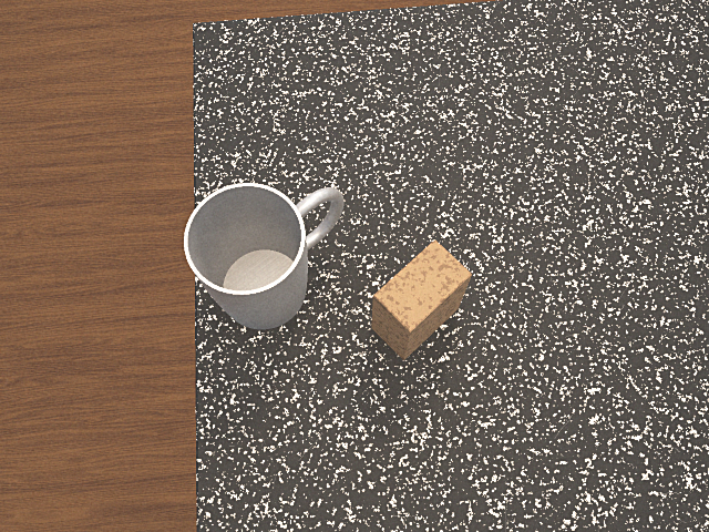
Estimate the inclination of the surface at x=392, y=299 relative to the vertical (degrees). 90 degrees
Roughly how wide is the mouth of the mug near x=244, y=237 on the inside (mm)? 76 mm
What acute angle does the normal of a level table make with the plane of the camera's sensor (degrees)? 69 degrees
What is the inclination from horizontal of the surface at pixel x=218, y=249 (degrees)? 86 degrees
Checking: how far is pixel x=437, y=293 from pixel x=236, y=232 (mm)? 164 mm
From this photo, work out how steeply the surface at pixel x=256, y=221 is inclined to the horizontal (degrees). 86 degrees
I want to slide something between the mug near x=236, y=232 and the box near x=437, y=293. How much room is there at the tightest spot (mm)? 52 mm
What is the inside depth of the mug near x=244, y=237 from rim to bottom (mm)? 101 mm
